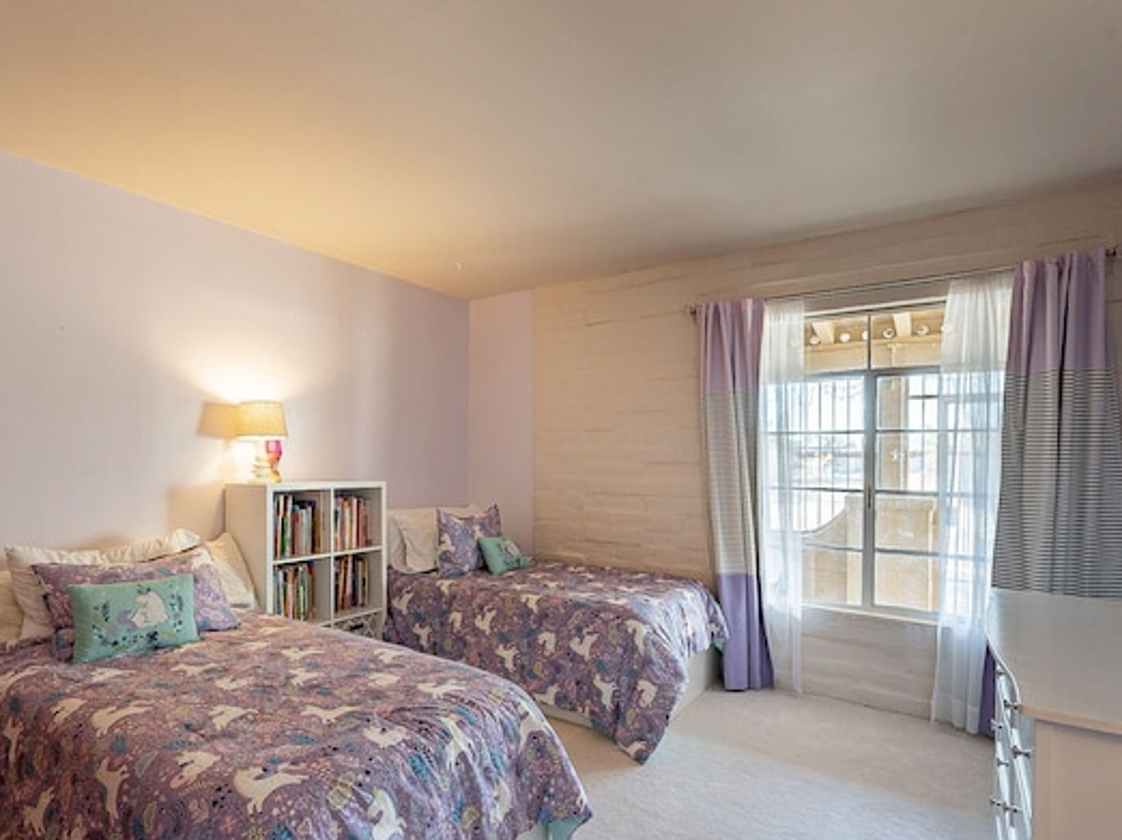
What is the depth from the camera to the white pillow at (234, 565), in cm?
297.1
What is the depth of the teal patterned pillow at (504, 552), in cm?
387.1
